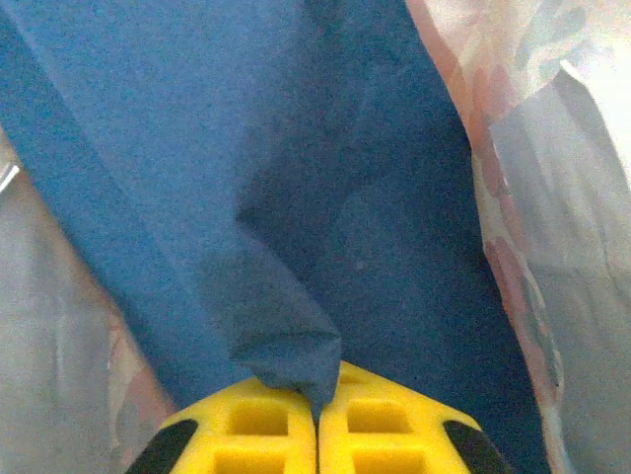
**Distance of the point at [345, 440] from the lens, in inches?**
2.3 inches, roughly.

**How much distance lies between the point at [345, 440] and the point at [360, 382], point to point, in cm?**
roughly 2.1 centimeters

